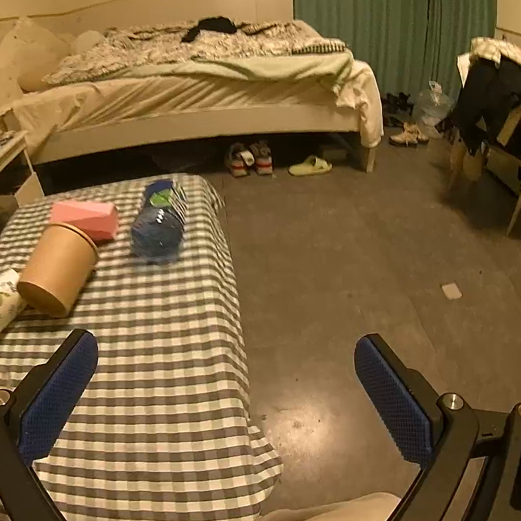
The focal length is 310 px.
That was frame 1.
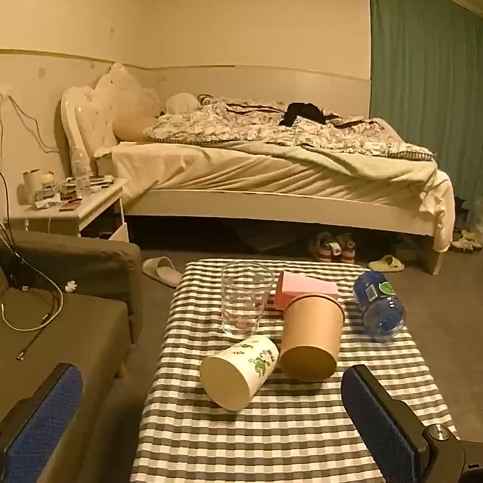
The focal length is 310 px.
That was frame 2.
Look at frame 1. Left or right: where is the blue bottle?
left
